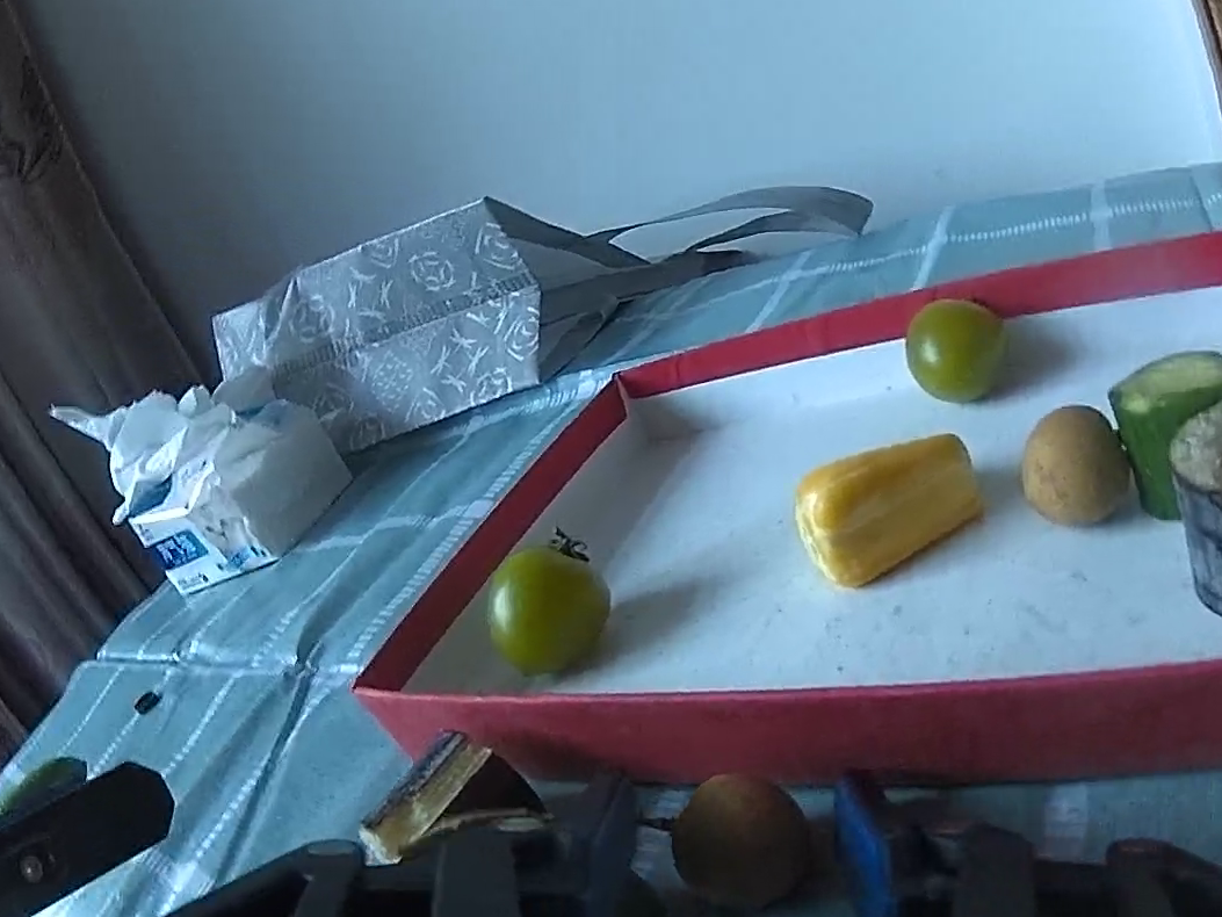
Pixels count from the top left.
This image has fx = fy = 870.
- width (the small brown fruit at pixel [739, 842]): 2.6 centimetres
- required jaw opening for the yellow wedge at pixel [888, 505]: 3.0 centimetres
- d(the brown round fruit at pixel [1076, 462], the cucumber stub at pixel [1172, 410]): 2.8 centimetres
- the brown round fruit at pixel [1076, 462] z-depth: 19.3 centimetres
- camera depth of the red tray at pixel [998, 726]: 14.1 centimetres
